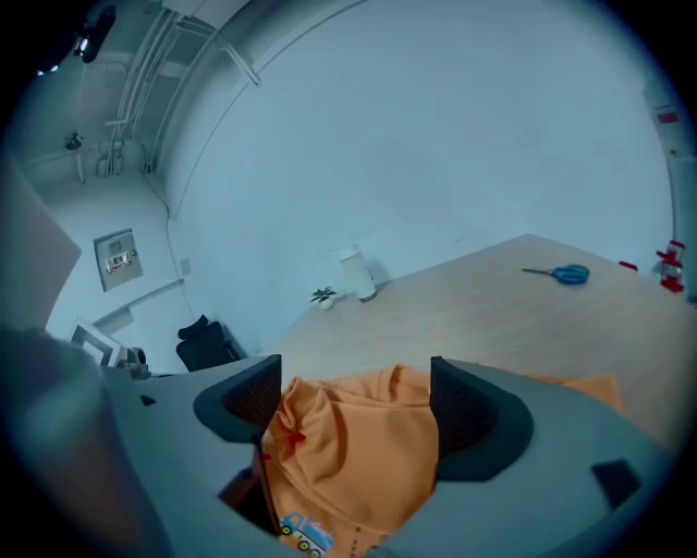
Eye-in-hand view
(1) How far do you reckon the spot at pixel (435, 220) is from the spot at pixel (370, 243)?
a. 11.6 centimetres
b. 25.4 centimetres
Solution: b
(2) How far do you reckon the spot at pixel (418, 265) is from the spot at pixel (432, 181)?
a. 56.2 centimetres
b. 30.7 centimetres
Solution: b
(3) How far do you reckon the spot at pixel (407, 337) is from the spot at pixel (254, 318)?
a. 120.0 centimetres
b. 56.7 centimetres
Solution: a
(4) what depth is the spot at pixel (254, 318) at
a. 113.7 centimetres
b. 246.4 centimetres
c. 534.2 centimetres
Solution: a
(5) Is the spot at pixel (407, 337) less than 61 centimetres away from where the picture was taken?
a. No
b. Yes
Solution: b
